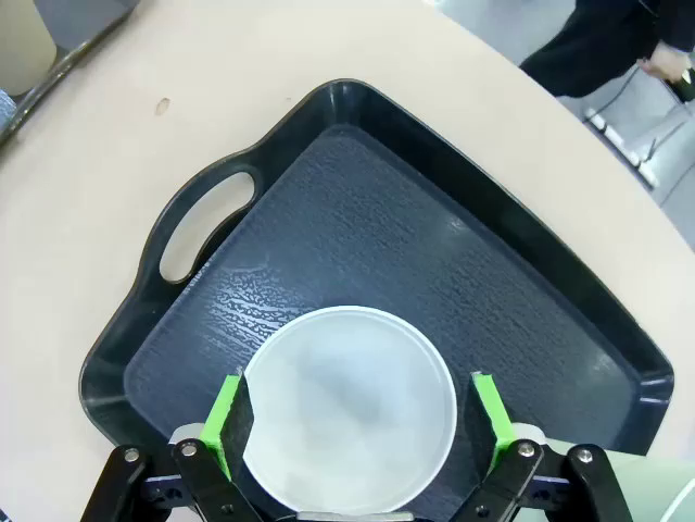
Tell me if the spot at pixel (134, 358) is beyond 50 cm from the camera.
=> no
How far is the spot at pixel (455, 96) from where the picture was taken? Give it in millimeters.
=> 295 mm
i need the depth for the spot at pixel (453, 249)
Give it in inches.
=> 10.6 in
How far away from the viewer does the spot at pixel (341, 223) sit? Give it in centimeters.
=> 26.0 cm
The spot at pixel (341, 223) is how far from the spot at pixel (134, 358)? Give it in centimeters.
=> 16.4 cm
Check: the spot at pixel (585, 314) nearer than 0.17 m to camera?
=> no
